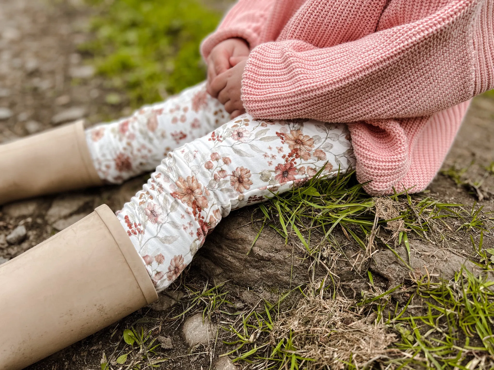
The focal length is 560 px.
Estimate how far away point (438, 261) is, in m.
0.596
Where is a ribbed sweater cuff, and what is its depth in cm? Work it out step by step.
Pixel: (272, 84)
Edge pixels: (263, 43), (279, 118)
Size in pixels = √((279 - 263)² + (118 - 43)²) = 77 px
Physical size ≈ 8.5 cm
Depth = focal length · physical size / size in pixels = 560 · 8.5 / 77 = 61.8 cm
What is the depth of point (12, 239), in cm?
73.7
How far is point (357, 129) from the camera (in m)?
0.626
